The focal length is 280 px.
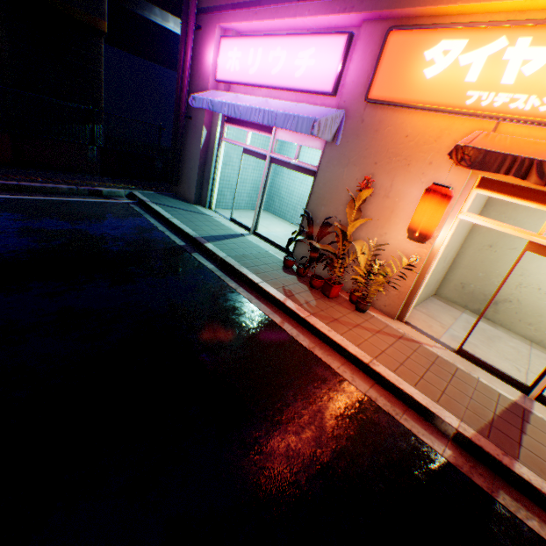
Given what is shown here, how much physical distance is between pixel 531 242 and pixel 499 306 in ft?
11.4

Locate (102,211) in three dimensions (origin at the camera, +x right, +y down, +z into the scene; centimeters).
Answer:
(-498, -180, 827)

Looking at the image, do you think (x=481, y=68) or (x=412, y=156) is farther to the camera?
(x=412, y=156)

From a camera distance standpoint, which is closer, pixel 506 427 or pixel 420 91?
pixel 506 427

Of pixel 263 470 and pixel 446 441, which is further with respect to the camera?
pixel 446 441

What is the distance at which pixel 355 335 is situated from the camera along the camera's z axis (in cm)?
519

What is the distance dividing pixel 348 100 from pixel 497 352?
249 inches

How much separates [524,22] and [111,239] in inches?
332

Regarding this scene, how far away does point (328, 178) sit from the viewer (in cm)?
678

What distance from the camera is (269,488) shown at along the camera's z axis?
272 centimetres

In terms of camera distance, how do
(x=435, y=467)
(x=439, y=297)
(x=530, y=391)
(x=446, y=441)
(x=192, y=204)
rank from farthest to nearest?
(x=192, y=204), (x=439, y=297), (x=530, y=391), (x=446, y=441), (x=435, y=467)

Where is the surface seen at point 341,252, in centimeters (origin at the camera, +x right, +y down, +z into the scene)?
(150, -44, 610)

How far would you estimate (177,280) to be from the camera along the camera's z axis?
229 inches

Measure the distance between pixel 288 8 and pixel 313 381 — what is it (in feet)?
26.7

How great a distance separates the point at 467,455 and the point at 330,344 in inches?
90.9

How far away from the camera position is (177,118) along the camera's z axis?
9.95 m

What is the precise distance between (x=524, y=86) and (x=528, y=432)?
16.6 ft

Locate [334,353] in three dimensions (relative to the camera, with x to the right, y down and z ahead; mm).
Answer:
(1063, 1401, 4867)

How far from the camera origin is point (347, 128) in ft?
20.6

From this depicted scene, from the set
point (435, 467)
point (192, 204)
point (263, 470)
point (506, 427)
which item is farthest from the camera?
point (192, 204)

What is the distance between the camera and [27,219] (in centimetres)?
660

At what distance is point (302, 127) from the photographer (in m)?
6.08

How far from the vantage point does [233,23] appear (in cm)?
787
